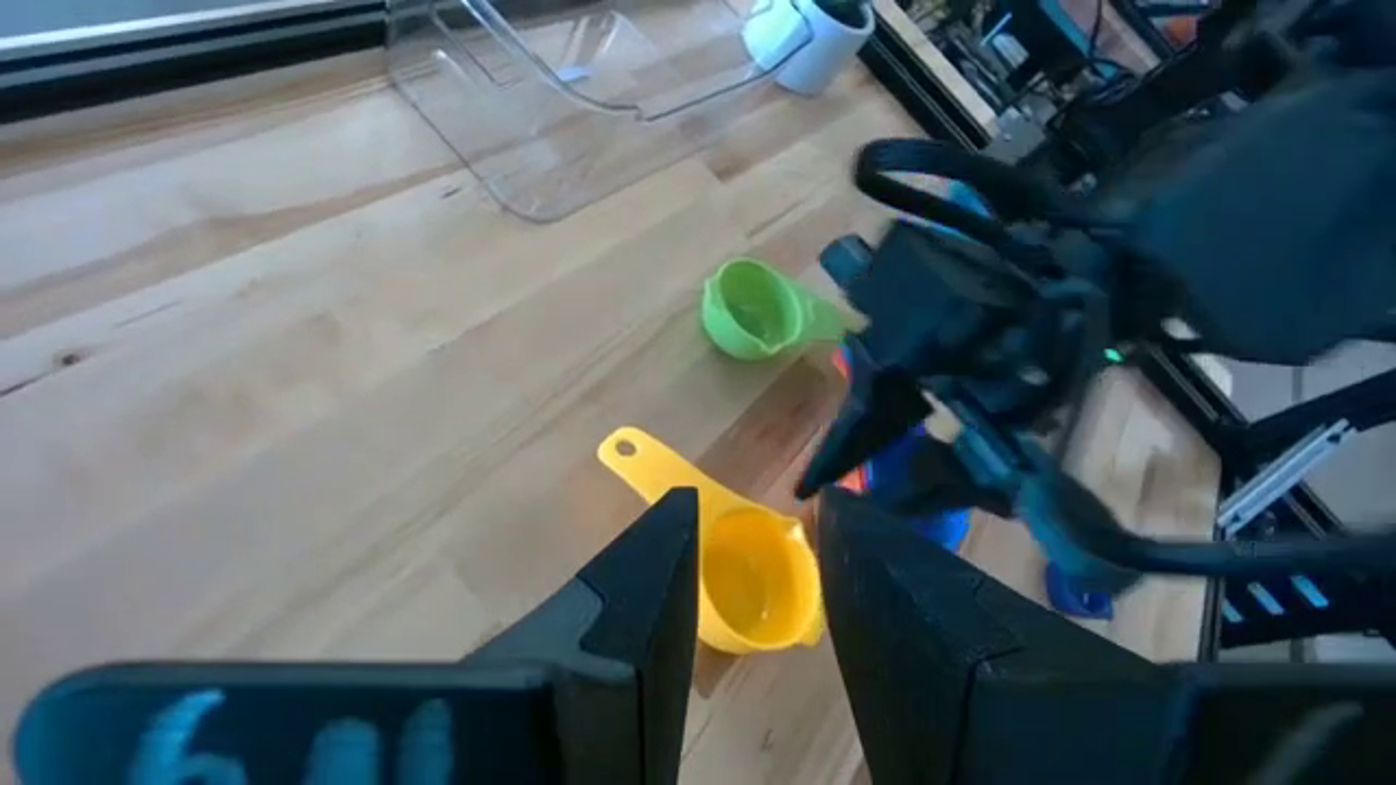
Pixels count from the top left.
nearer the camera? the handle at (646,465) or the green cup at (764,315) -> That's the handle.
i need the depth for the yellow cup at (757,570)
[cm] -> 37.1 centimeters or so.
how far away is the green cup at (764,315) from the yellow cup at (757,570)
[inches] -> I get 7.0 inches.
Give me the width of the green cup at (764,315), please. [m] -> 0.077 meters, roughly.
